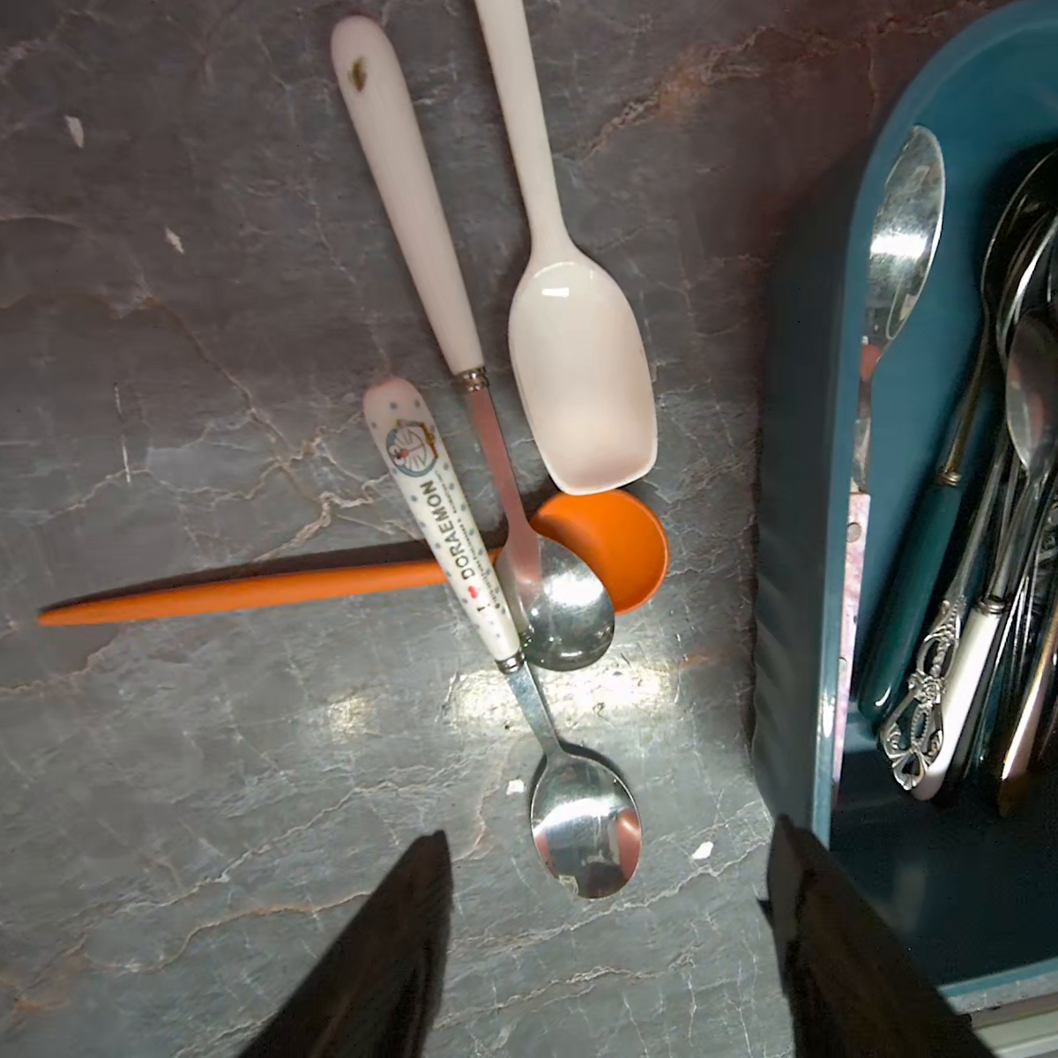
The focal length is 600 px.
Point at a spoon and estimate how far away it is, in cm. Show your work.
Pixel: (587, 831)
Endpoints: (409, 382), (613, 893)
Size in the image = √((613 - 409)² + (893 - 382)²) = 550 px
Physical size ≈ 17.4 cm
Distance from the camera = focal length × physical size / size in the image = 600 × 17.4 / 550 = 19.0 cm
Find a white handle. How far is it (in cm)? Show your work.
Pixel: (399, 416)
Endpoints: (380, 382), (513, 656)
Size in the image = √((513 - 380)² + (656 - 382)²) = 305 px
Physical size ≈ 8.2 cm
Distance from the camera = focal length × physical size / size in the image = 600 × 8.2 / 305 = 16.1 cm
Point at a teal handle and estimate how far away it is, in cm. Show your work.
Pixel: (916, 567)
Endpoints: (868, 720), (942, 483)
Size in the image = √((942 - 868)² + (720 - 483)²) = 248 px
Physical size ≈ 8.4 cm
Distance from the camera = focal length × physical size / size in the image = 600 × 8.4 / 248 = 20.3 cm
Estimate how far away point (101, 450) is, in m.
0.160
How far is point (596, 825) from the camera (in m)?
0.204
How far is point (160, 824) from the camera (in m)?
0.185
